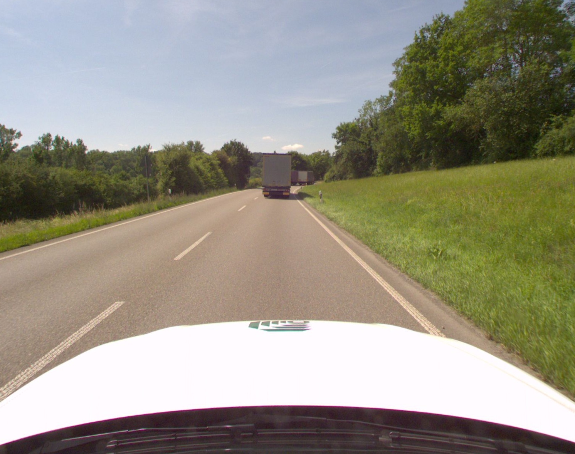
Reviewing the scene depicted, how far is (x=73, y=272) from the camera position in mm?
6344

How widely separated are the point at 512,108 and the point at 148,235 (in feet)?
104

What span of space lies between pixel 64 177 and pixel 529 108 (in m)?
54.1

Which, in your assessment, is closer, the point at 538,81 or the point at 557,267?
the point at 557,267

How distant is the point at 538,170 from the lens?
15.7 m

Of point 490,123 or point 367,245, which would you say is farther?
point 490,123

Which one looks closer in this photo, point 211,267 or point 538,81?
point 211,267

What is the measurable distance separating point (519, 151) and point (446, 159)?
11.5 meters

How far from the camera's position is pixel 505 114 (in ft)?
103

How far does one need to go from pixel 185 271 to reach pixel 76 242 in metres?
4.80

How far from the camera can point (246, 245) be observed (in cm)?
899

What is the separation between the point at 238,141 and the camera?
65.8 meters

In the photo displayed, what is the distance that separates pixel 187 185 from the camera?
111 feet

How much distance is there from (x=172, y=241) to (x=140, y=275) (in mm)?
3590

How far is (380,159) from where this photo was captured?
61911mm

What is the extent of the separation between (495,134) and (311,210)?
2405cm

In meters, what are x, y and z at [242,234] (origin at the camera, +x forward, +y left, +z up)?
(10.79, 1.32, -0.19)

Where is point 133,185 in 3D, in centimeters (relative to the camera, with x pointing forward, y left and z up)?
(7487, 3174, 860)

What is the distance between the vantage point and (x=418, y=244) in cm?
773

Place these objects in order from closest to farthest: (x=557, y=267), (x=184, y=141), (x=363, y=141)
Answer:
(x=557, y=267) → (x=184, y=141) → (x=363, y=141)

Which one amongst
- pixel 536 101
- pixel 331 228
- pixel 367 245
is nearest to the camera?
pixel 367 245

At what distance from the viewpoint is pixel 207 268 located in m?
6.77

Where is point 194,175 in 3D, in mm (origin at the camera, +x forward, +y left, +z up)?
(37837, 9682, 5352)
